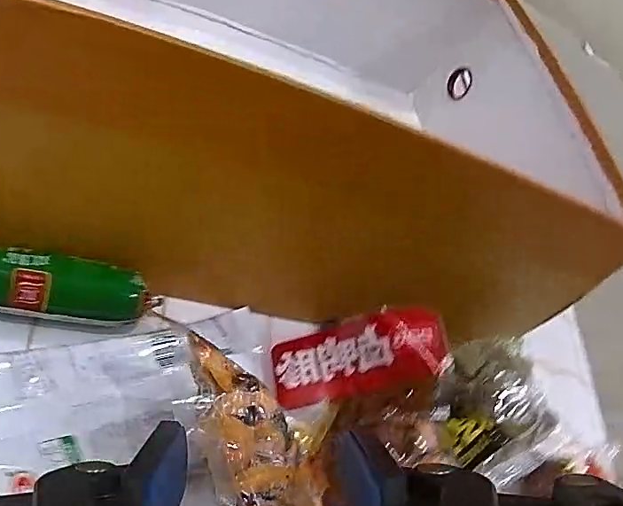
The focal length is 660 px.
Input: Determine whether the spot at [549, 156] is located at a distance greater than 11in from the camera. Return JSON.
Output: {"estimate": true}
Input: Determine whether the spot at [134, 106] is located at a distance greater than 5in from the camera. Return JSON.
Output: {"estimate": true}
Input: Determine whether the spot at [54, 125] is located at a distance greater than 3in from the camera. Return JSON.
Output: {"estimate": true}
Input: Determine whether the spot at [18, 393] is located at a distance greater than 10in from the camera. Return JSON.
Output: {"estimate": false}
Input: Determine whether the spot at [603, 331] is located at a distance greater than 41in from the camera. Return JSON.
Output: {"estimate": false}
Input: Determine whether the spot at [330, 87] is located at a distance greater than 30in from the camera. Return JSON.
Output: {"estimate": false}
